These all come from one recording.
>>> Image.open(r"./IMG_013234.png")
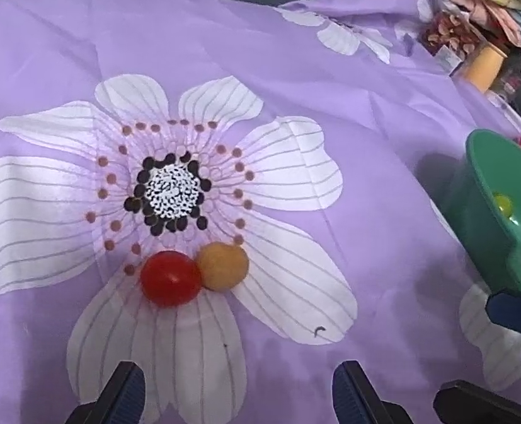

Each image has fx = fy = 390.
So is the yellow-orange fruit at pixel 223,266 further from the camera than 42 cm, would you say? Nope
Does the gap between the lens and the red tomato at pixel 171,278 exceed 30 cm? Nope
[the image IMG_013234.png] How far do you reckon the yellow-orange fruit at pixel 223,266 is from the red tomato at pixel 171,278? 2.7 cm
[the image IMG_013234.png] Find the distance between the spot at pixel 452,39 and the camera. 60.0 cm
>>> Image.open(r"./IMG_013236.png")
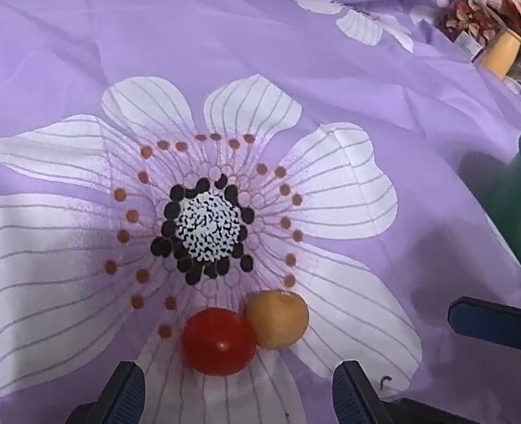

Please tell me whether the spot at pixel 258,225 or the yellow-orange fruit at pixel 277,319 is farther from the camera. The spot at pixel 258,225
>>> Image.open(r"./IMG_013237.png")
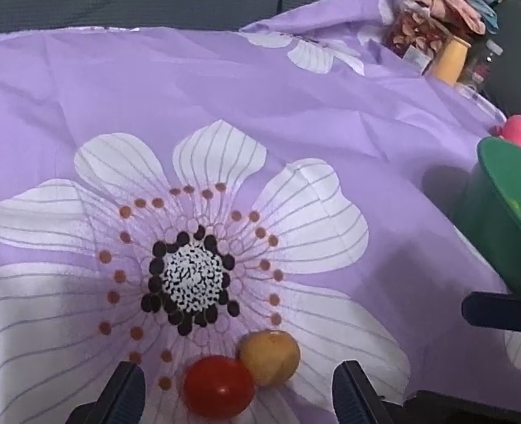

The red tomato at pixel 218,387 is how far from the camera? 13.9 cm
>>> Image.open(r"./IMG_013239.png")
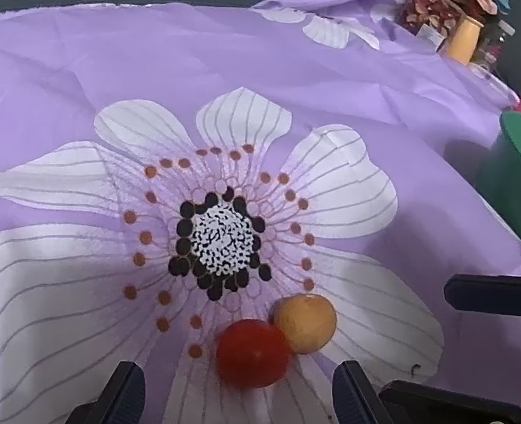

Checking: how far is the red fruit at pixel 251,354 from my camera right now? 13.4 cm
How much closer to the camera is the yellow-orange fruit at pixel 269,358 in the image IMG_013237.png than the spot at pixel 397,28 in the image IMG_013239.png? 43.7 cm
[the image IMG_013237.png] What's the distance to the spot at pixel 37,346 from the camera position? 12.2 cm
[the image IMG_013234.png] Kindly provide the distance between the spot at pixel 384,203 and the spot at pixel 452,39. 53.0 cm
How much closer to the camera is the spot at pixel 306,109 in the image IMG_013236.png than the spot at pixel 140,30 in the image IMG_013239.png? 9.3 cm
